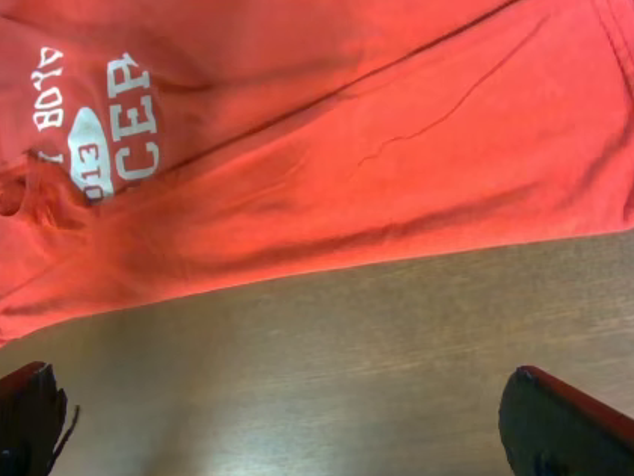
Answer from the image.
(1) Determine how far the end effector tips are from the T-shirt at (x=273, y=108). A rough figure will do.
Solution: Around 0.29 m to the T-shirt.
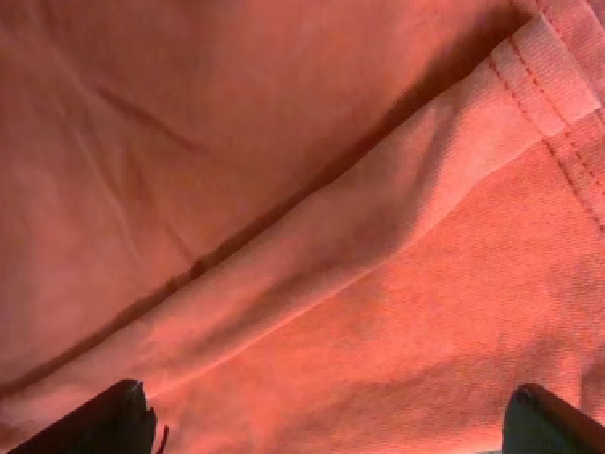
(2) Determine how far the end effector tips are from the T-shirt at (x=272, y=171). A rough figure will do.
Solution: Around 0.10 m to the T-shirt at (x=272, y=171).
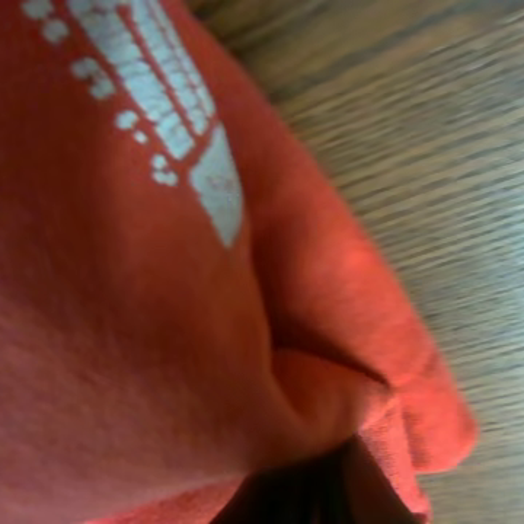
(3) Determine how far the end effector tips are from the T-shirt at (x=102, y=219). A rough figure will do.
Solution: Around 0.06 m to the T-shirt.
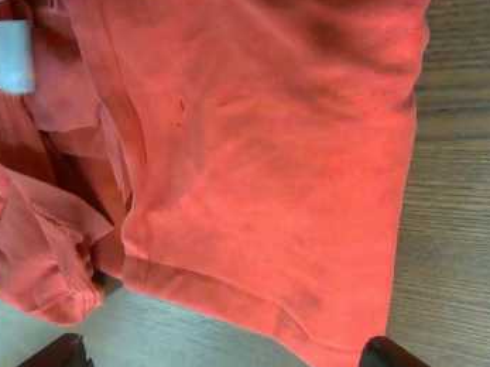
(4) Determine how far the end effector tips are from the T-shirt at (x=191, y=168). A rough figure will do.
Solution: Around 0.13 m to the T-shirt.
